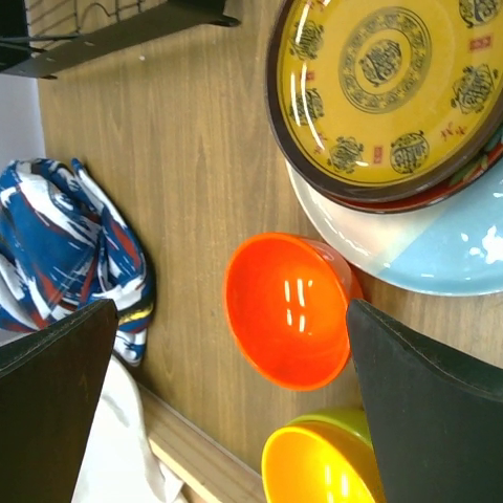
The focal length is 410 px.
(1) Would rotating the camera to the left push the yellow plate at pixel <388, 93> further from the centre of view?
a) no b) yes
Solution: b
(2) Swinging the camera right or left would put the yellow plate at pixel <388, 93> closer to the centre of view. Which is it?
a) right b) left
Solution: a
